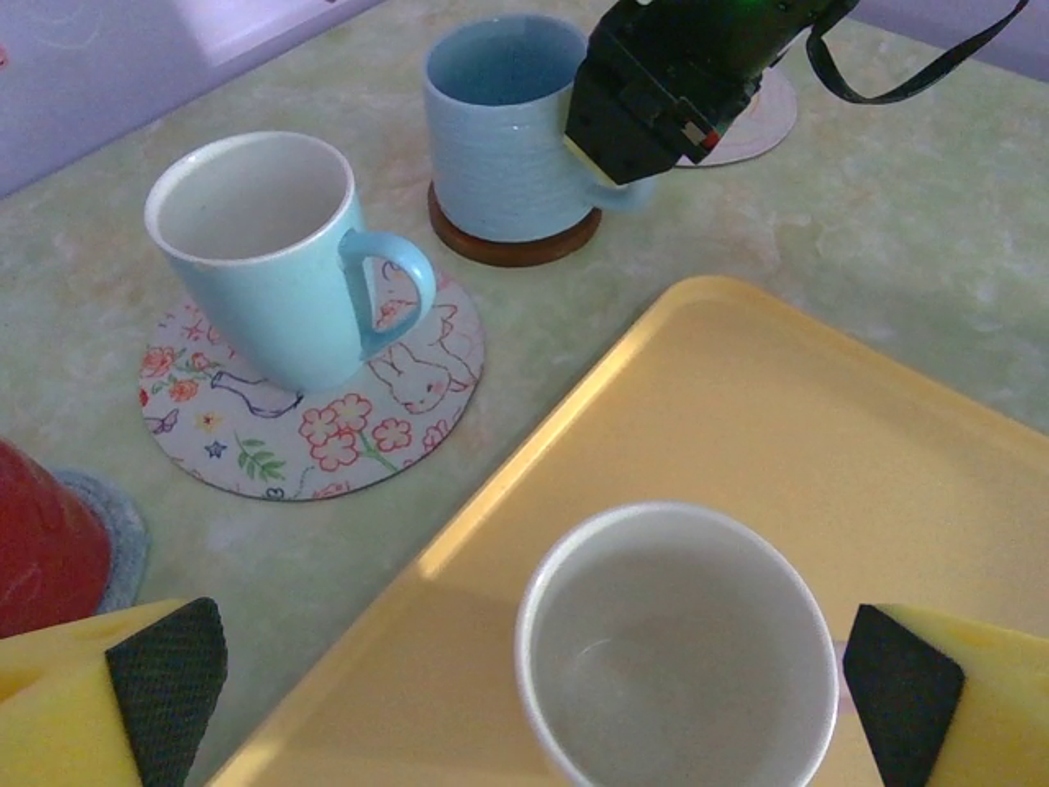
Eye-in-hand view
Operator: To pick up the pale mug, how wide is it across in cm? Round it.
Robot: about 8 centimetres
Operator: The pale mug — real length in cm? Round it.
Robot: about 12 centimetres
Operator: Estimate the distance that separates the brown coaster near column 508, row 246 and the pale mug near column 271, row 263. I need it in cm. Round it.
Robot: about 16 centimetres
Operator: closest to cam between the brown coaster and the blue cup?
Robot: the blue cup
